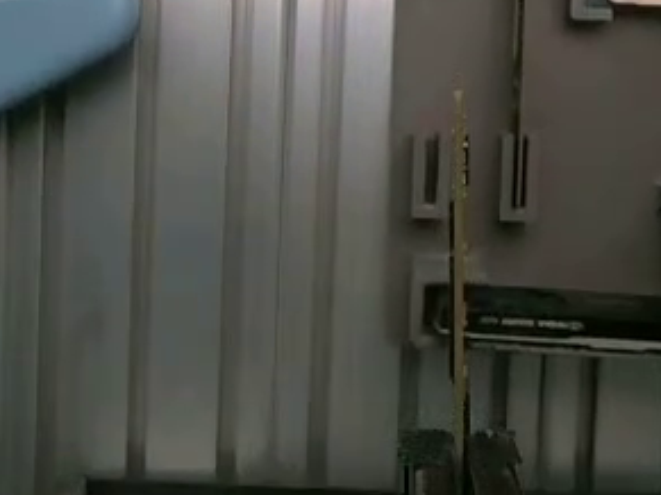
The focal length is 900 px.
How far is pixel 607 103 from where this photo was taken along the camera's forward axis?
1.219 ft

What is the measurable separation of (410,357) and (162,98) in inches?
6.13

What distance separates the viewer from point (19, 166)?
39.8 cm

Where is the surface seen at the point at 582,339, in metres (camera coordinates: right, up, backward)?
(0.089, -0.032, -0.313)

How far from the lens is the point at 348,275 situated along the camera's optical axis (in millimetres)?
394

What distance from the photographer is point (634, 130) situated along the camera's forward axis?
373 mm

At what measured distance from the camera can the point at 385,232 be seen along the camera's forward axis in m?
0.390

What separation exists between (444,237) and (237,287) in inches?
3.64

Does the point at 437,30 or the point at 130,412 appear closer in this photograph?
the point at 437,30

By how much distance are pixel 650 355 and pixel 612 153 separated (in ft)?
0.331

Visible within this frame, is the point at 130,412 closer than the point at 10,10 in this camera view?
No

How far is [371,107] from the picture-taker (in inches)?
15.12

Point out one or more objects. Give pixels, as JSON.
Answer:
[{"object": "ram", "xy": [464, 262]}]

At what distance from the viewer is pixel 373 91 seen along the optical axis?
383 millimetres

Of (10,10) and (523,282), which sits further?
(523,282)

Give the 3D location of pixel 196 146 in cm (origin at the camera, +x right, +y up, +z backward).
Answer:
(-5.7, 4.4, -39.1)

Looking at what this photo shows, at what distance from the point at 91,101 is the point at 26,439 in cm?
15.0

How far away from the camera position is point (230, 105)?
388mm
